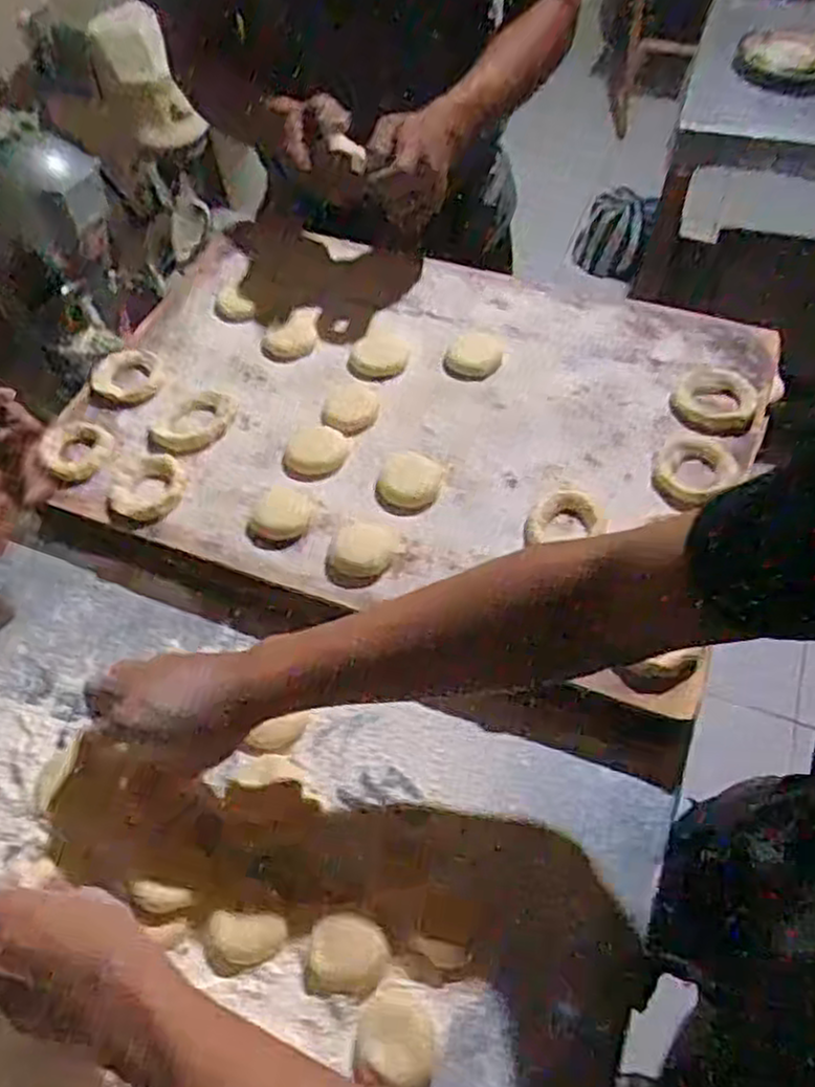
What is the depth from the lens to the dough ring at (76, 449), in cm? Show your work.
Edges: (38, 451), (113, 451)
Actual span across the view ≈ 6.6 cm
Apparent span = 113 − 38 = 75 px
Focal length ≈ 800 px
Distance = focal length × actual span / apparent span = 800 × 6.6 / 75 = 70.4 cm
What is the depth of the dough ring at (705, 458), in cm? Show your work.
Edges: (650, 472), (740, 472)
Actual span across the view ≈ 7.6 cm
Apparent span = 740 − 650 = 90 px
Distance = focal length × actual span / apparent span = 800 × 7.6 / 90 = 67.6 cm
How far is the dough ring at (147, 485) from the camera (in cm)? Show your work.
Edges: (109, 488), (186, 488)
Actual span across the view ≈ 6.6 cm
Apparent span = 186 − 109 = 77 px
Distance = focal length × actual span / apparent span = 800 × 6.6 / 77 = 68.6 cm
